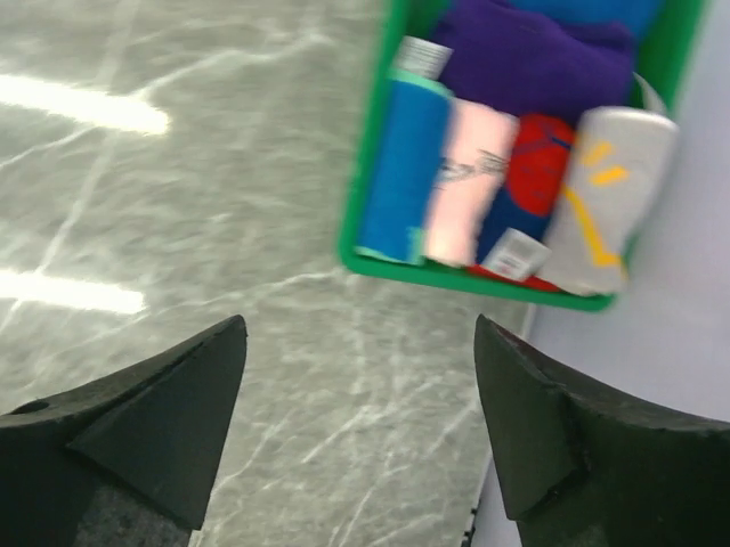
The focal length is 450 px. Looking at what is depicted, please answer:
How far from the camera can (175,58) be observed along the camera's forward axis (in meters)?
0.332

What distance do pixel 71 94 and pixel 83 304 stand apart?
16.0 centimetres

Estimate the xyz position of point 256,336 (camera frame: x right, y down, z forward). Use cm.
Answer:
(-10.2, 5.7, 39.0)

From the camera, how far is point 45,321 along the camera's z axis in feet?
1.155

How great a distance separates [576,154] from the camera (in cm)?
33.3

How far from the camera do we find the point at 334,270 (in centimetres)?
39.2

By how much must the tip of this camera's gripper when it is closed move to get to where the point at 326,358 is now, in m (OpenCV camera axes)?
(-0.037, 0.061, 0.259)

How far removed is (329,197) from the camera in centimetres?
37.7

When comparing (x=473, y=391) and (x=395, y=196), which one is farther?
(x=473, y=391)

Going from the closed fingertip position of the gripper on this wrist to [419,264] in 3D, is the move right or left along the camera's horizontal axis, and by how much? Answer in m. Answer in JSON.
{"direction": "right", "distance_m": 0.040}

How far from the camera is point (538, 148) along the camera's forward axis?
0.345 metres

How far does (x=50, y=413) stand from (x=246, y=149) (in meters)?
0.312

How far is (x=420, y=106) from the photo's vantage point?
309 millimetres

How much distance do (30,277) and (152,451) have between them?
340 millimetres

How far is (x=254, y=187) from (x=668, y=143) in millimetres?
306

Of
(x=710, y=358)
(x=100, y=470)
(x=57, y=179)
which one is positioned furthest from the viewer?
(x=57, y=179)

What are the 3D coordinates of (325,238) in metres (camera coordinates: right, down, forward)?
(-0.041, -0.028, 0.384)

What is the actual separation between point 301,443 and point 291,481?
0.134 feet

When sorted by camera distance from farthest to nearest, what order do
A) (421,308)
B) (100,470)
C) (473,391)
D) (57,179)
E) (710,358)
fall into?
1. (473,391)
2. (421,308)
3. (57,179)
4. (710,358)
5. (100,470)

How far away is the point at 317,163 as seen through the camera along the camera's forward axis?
0.369m

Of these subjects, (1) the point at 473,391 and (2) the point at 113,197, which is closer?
(2) the point at 113,197

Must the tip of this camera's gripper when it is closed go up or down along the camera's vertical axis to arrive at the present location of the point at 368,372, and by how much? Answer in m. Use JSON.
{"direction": "down", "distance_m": 0.076}

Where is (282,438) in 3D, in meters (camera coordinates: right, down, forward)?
(-0.085, 0.155, 0.416)

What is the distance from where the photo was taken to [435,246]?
34.7cm

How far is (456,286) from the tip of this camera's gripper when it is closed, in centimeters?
21.6

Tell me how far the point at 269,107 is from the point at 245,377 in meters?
0.230

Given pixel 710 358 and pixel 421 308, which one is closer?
pixel 710 358
